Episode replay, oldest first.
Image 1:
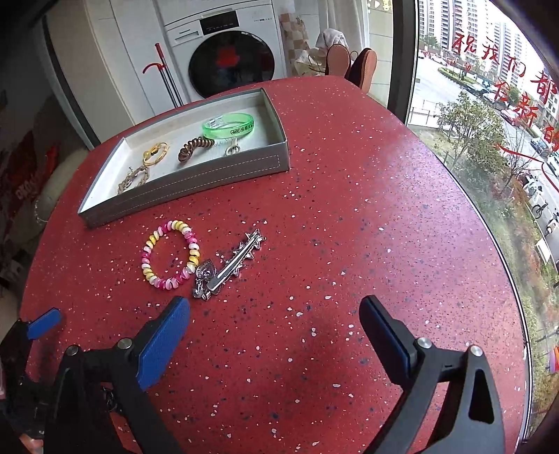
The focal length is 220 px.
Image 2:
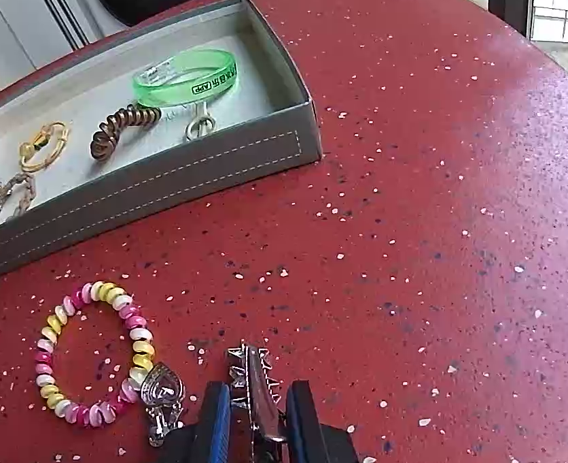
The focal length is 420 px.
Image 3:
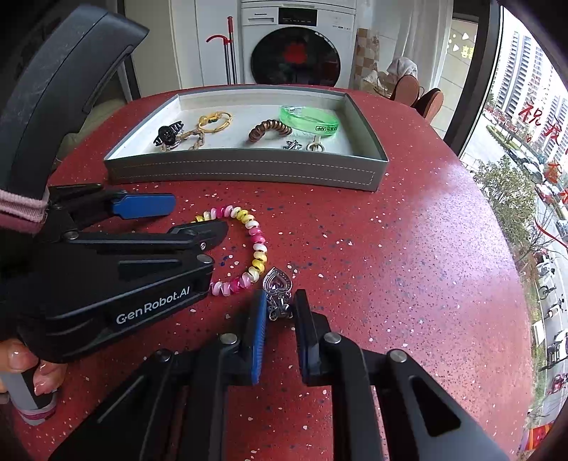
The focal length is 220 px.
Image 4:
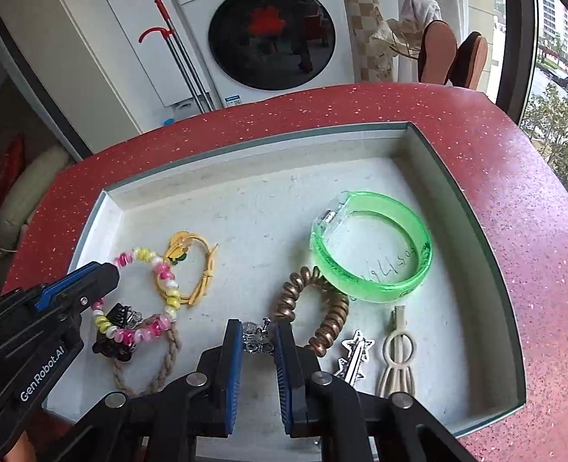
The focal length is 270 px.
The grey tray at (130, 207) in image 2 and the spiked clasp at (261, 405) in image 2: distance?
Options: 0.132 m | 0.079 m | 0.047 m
0.132 m

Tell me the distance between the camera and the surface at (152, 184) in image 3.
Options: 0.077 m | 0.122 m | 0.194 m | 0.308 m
0.194 m

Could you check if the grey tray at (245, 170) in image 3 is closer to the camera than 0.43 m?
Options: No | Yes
Yes

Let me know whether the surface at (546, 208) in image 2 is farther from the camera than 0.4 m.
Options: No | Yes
No

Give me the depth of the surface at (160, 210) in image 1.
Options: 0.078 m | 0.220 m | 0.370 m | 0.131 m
0.220 m

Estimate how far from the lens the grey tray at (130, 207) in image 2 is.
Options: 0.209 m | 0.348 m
0.209 m

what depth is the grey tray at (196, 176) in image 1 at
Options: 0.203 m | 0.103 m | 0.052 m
0.203 m

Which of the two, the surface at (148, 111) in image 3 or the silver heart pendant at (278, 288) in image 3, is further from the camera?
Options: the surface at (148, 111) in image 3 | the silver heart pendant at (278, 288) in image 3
the surface at (148, 111) in image 3

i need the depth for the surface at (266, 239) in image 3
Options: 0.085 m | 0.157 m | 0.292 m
0.157 m

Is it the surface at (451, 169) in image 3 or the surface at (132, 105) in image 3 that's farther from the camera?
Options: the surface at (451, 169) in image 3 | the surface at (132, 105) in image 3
the surface at (132, 105) in image 3

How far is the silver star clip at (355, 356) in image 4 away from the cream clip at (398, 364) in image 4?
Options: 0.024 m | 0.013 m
0.024 m

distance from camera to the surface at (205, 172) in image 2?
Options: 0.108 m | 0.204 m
0.204 m

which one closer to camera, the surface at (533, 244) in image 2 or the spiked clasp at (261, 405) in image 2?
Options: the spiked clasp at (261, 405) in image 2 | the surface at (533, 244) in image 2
the spiked clasp at (261, 405) in image 2

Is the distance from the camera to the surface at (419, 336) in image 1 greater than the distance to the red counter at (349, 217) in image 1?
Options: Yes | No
No

